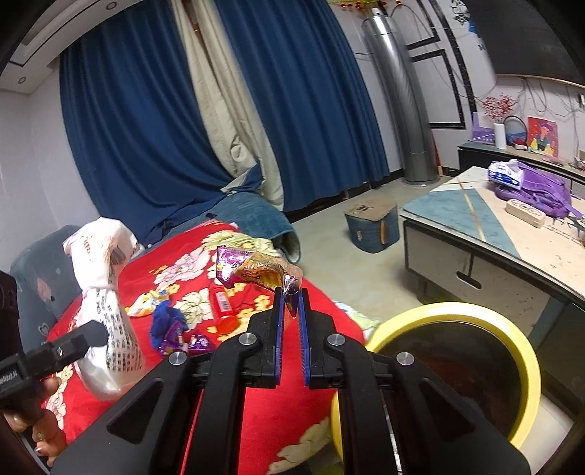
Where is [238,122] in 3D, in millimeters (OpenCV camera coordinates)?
(-402, -897, 1511)

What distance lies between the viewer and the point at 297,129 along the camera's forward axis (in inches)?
67.26

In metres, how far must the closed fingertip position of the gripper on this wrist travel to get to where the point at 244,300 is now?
0.22

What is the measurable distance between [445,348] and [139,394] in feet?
1.27

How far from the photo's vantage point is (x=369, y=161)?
78.46 inches

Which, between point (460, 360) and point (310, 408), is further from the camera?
point (460, 360)

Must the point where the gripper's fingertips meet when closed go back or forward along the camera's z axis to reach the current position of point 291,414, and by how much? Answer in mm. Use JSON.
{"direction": "forward", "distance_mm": 39}

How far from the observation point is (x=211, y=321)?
0.988ft

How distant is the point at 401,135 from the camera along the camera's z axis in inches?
72.60

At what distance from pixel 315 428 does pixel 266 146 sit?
71.91 inches

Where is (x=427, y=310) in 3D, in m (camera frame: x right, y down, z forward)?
(0.192, 0.099, 0.262)

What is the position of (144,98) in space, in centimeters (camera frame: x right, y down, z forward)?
(-117.1, -113.0, 124.0)

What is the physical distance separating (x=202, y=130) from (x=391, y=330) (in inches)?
68.75

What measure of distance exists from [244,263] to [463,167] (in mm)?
1910

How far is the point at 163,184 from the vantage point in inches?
59.75

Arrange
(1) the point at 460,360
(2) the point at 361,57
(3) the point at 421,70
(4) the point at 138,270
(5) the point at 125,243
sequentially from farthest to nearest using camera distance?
(2) the point at 361,57, (3) the point at 421,70, (4) the point at 138,270, (1) the point at 460,360, (5) the point at 125,243

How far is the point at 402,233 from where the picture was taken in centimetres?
131.8

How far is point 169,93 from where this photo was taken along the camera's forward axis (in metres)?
1.28

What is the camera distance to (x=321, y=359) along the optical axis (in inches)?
2.77

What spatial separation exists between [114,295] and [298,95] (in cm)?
195.8

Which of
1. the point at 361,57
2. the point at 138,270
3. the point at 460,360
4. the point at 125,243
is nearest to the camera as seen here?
the point at 125,243

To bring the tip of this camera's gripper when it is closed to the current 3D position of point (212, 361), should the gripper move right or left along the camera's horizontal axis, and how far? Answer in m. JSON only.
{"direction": "left", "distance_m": 0.028}

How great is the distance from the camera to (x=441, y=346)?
265 mm

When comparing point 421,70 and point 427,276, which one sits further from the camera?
point 421,70

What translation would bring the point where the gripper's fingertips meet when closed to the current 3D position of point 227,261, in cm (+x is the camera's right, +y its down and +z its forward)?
(-4.6, -2.1, 2.6)

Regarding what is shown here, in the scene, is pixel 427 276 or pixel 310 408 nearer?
pixel 310 408

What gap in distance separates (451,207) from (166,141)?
1854mm
